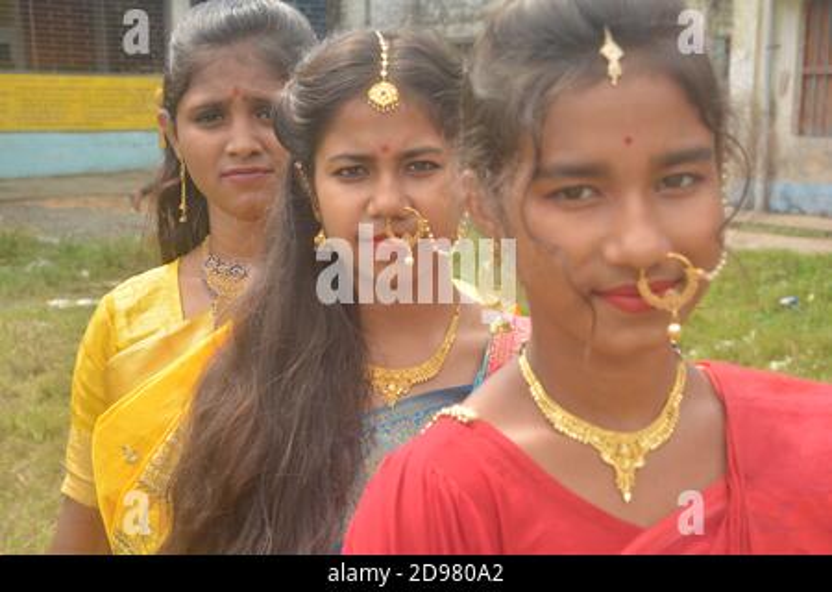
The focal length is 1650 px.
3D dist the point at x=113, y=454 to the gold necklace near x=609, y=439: 0.71 meters
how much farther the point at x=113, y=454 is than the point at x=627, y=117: 0.60 meters
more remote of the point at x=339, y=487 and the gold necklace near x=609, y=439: the point at x=339, y=487
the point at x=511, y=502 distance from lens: 1.22 meters
